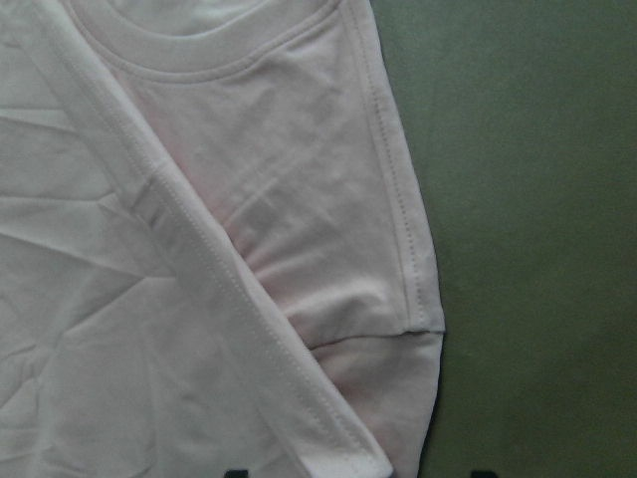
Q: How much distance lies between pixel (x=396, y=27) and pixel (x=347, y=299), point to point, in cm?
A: About 10.5 cm.
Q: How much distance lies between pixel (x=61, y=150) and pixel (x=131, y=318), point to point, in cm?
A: About 8.7 cm.
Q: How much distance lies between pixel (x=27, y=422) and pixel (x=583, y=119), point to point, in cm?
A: About 26.1 cm.
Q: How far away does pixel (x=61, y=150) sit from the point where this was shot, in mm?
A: About 216 mm.
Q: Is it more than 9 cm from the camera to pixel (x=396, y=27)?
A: Yes.
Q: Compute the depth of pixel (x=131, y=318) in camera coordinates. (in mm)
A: About 198 mm.
